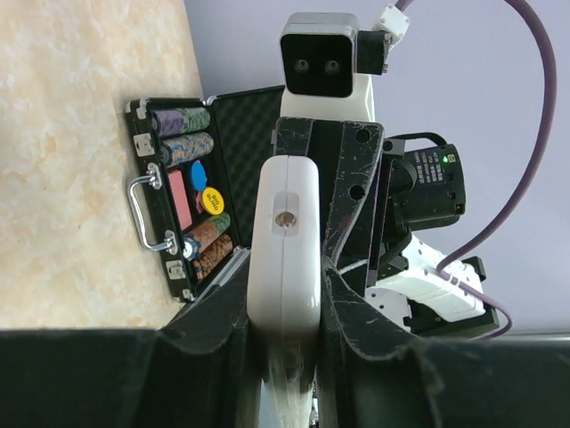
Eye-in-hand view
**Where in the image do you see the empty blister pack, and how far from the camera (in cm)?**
I can't see the empty blister pack here.

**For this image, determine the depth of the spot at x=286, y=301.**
roughly 8.8 centimetres

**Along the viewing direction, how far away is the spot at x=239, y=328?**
roughly 8.0 centimetres

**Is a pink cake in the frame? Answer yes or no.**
no

